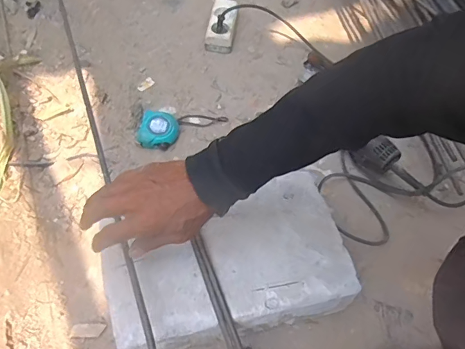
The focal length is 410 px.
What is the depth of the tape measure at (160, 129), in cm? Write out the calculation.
Edges: (136, 131), (179, 131)
Actual size ≈ 8.0 cm
Size in the image = 179 - 136 = 43 px
Depth = focal length * actual size / size in the image = 410 * 8.0 / 43 = 76.3 cm
